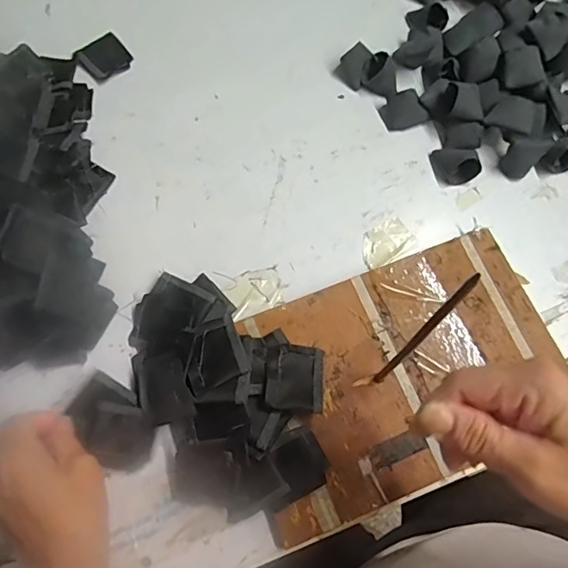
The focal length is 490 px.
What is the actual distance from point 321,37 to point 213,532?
1.649 ft

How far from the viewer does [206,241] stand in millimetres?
465

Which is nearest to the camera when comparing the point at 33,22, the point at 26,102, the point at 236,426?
the point at 236,426

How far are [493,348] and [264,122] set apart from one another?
31.1cm

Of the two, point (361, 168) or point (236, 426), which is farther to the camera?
point (361, 168)

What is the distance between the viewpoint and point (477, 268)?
45.0cm

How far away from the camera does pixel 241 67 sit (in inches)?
21.04

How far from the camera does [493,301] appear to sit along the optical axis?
1.433 feet

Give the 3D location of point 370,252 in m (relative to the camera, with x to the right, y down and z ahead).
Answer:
(0.081, -0.029, 0.460)

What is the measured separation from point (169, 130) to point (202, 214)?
10.4cm

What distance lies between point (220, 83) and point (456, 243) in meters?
0.296

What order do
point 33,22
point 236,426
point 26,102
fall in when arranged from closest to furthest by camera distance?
1. point 236,426
2. point 26,102
3. point 33,22

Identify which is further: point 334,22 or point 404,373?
point 334,22

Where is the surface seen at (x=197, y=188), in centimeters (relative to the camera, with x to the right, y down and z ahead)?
(-8.5, -9.4, 48.4)

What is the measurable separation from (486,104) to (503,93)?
18mm

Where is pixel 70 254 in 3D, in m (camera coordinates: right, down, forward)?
(-0.183, -0.025, 0.424)

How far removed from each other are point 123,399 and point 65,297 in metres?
0.103

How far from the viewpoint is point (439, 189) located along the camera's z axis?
488 millimetres

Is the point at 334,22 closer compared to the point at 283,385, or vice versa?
the point at 283,385

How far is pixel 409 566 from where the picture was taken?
361mm

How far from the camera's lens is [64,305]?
0.419 metres

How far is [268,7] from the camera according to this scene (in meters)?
0.560

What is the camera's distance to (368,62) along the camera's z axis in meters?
0.515
